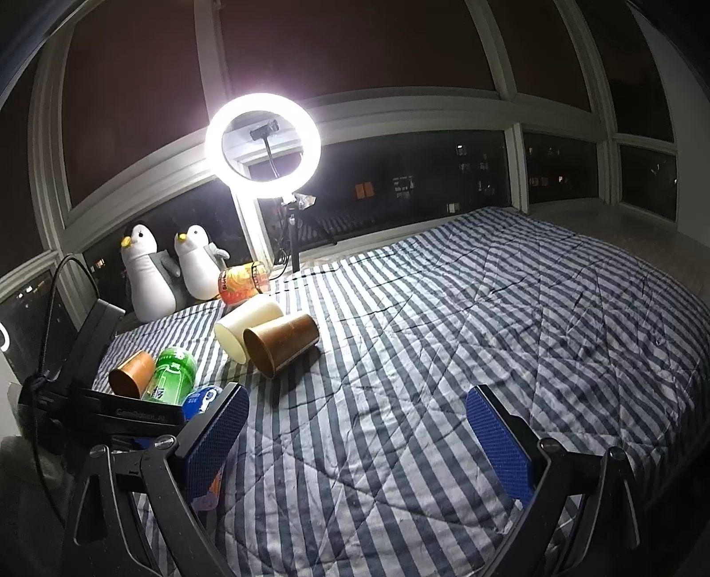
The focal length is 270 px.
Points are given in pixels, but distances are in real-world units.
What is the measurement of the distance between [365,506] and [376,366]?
16.5 centimetres

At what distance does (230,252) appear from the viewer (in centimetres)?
70.9

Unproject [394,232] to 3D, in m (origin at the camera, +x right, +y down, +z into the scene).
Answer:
(0.105, -0.203, 0.735)

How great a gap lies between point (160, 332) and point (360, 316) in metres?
0.49

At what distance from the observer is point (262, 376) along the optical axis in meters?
0.34

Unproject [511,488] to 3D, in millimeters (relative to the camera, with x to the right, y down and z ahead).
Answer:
(50, 59, 63)

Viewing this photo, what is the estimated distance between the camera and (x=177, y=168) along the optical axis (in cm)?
52.5

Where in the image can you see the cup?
(199,399)

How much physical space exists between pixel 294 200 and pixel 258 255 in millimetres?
189

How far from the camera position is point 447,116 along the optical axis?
23.69 inches

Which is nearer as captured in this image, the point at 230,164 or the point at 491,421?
the point at 491,421

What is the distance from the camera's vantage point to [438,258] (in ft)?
1.77

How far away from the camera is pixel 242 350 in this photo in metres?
0.34

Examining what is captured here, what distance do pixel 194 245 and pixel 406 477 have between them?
0.66 metres

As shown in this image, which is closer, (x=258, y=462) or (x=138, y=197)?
(x=258, y=462)

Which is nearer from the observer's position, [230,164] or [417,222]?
[230,164]

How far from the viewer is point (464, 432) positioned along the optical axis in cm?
20.7

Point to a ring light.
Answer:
(263, 147)

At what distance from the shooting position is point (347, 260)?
2.028ft
